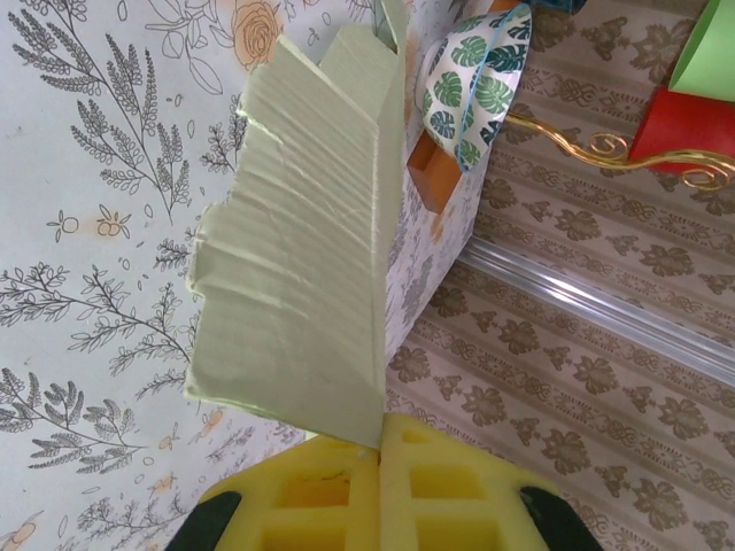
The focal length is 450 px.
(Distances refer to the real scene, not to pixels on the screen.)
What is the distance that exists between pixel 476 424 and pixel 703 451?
1.091ft

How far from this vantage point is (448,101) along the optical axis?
0.305m

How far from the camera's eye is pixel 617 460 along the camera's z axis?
655mm

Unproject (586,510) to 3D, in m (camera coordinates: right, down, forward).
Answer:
(0.301, 0.328, 0.621)

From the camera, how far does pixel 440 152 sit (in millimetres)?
404

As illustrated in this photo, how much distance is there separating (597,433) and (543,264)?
29.3 centimetres

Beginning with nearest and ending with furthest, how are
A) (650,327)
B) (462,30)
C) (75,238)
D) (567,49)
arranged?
(75,238) < (462,30) < (567,49) < (650,327)

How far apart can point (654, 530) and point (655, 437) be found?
13.0 cm

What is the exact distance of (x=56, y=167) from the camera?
5.50 inches

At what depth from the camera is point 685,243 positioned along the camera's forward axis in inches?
24.22

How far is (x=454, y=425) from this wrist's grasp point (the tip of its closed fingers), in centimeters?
64.6

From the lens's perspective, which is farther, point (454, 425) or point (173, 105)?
point (454, 425)

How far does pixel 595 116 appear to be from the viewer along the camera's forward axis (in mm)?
551

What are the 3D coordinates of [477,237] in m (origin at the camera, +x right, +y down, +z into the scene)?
(0.200, -0.074, 0.847)

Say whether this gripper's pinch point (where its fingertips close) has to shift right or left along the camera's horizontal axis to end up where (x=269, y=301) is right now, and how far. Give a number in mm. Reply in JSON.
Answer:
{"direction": "left", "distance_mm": 21}

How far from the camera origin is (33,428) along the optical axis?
0.176 meters

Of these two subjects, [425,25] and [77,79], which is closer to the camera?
[77,79]

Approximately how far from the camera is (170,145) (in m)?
0.173

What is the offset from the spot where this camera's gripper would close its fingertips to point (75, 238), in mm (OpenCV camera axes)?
(-106, -48, 62)

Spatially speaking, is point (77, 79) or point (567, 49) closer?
point (77, 79)

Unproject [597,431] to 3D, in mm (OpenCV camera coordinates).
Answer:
(347, 238, 681)

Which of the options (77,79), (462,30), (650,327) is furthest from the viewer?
(650,327)

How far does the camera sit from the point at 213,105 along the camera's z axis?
0.182 meters

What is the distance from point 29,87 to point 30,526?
18.9cm

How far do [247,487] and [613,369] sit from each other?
801mm

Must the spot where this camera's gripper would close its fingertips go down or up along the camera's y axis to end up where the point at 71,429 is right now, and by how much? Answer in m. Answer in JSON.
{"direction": "down", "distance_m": 0.033}

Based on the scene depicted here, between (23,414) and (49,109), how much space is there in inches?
4.55
